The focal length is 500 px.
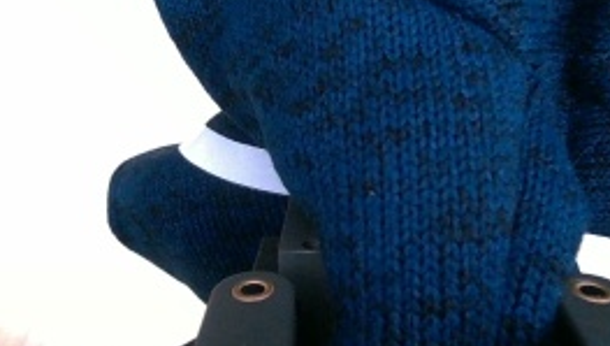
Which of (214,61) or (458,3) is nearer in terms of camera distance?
(458,3)

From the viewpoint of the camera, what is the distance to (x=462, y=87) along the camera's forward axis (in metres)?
0.07

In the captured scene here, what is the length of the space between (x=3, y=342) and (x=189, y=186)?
0.28 meters

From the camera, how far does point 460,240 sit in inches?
2.68

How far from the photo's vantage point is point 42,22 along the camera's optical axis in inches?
15.19

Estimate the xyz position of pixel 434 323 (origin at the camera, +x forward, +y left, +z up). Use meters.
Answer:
(0.067, -0.018, -0.021)

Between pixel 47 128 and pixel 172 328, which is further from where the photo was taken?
pixel 47 128

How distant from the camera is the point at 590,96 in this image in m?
0.09

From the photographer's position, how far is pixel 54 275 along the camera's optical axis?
34.1 cm

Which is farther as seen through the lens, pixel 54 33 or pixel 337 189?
pixel 54 33

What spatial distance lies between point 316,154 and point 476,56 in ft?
0.10

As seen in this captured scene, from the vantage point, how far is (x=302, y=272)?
79mm

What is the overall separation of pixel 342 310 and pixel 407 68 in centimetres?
3.7

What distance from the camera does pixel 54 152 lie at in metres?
0.36

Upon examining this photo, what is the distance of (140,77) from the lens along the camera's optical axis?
1.225 ft

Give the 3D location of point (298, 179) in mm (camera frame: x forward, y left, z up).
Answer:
(81, 1, -1)

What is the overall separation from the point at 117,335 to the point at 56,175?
117mm

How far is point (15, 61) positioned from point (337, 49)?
1.224 ft

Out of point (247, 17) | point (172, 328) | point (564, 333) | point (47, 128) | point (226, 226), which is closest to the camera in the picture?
point (564, 333)

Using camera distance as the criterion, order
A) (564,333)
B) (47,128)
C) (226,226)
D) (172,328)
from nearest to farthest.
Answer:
(564,333) < (226,226) < (172,328) < (47,128)

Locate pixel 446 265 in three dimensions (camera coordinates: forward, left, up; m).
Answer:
(0.068, -0.020, -0.013)

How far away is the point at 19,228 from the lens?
0.35 metres
